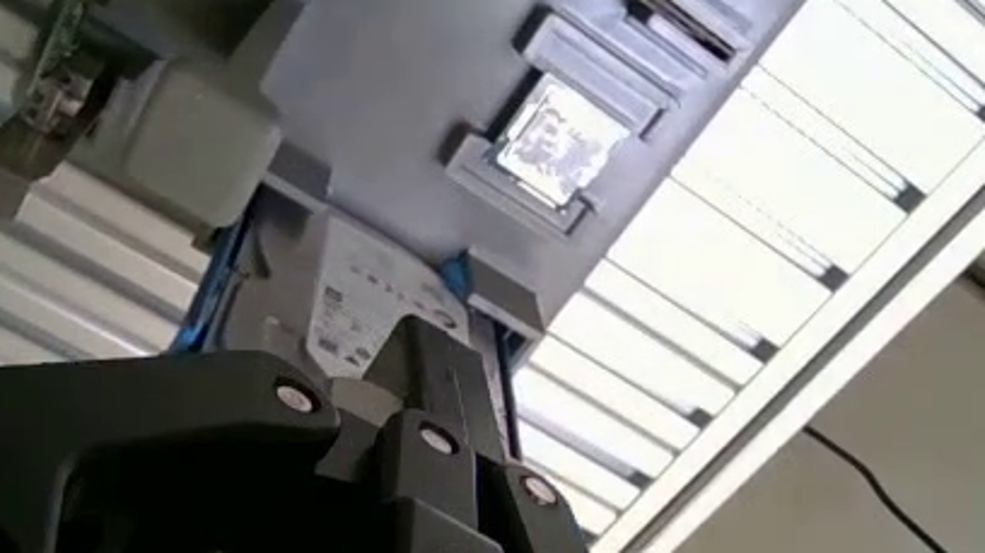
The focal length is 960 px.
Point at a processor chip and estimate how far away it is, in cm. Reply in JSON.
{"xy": [561, 141], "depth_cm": 33.3}
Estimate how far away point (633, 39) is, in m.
0.32
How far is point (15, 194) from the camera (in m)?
0.23
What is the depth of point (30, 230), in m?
0.37
